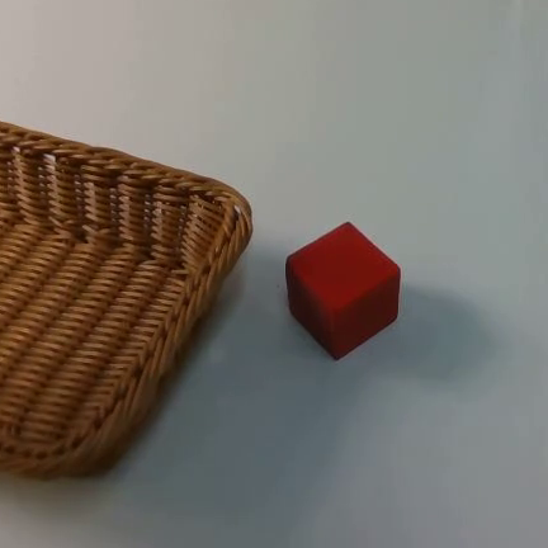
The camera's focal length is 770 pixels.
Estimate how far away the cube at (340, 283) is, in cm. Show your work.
Physical size: about 7.0 cm
Edge pixels: (312, 242), (376, 334)
Apparent size = sqrt((376 - 312)^2 + (334 - 242)^2) = 112 px
Depth = focal length * physical size / apparent size = 770 * 7.0 / 112 = 48.1 cm
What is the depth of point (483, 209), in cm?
55.5
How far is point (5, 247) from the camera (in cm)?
52.0
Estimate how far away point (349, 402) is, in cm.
45.0
